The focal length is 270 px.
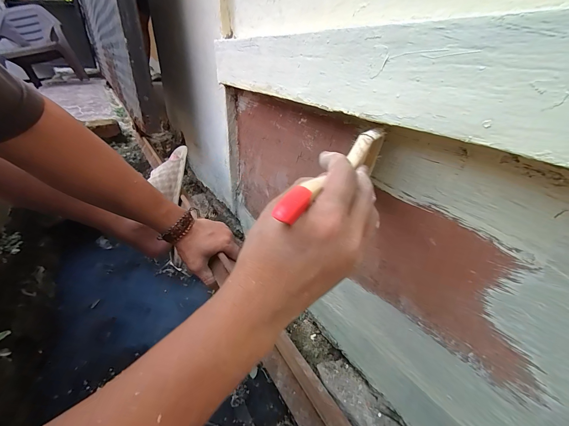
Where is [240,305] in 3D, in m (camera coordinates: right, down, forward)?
(-0.026, 0.056, 0.163)

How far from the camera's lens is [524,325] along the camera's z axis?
0.698ft

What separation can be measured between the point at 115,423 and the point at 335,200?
0.534 ft

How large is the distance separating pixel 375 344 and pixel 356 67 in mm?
332

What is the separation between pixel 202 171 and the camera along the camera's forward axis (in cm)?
88.0

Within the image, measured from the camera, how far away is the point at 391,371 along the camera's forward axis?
344 mm

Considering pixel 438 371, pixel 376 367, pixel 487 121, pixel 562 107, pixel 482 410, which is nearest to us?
pixel 562 107

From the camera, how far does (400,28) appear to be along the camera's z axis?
0.665 feet

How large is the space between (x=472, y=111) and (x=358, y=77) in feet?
0.35

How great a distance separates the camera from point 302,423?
0.810 ft

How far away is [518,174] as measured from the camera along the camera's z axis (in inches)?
7.64

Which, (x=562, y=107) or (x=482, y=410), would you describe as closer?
(x=562, y=107)

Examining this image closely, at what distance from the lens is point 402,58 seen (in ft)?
0.68

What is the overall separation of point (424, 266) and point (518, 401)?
0.417 feet

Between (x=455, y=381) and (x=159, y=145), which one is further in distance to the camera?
(x=159, y=145)

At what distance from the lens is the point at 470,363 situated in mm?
256

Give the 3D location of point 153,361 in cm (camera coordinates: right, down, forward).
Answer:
(-7.2, 8.2, 14.9)

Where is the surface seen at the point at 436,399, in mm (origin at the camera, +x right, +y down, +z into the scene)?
(165, 204, 296)

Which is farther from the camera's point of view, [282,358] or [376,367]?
[376,367]

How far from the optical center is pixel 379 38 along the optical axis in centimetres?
21.8

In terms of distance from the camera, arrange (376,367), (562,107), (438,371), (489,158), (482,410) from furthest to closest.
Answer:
1. (376,367)
2. (438,371)
3. (482,410)
4. (489,158)
5. (562,107)

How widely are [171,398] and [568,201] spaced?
265 mm

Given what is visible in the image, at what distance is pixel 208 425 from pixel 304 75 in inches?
25.21
